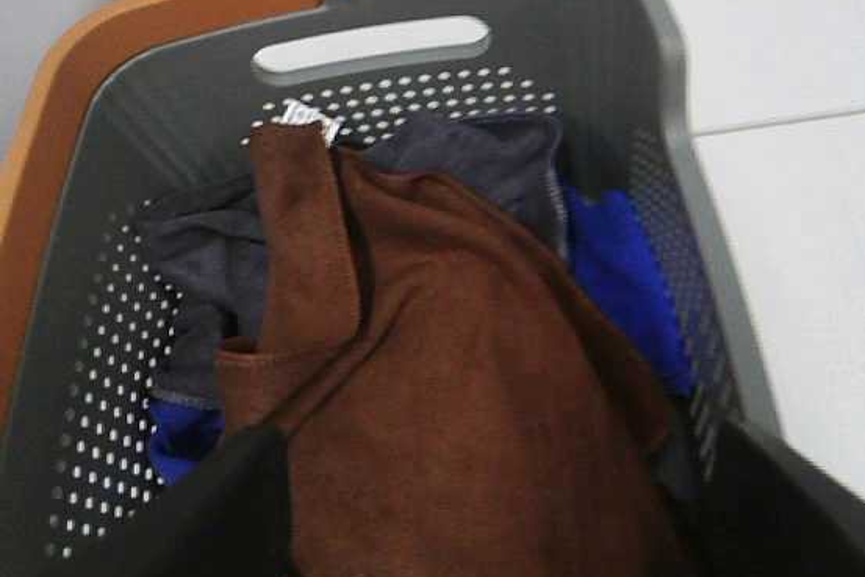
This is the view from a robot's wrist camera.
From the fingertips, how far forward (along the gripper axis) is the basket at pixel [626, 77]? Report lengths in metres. About 0.254 m.
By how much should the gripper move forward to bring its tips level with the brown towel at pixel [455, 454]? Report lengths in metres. About 0.178 m.
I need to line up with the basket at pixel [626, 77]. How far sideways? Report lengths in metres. 0.062 m to the right.
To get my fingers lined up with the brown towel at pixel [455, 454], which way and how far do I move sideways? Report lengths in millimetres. 15 mm to the left.
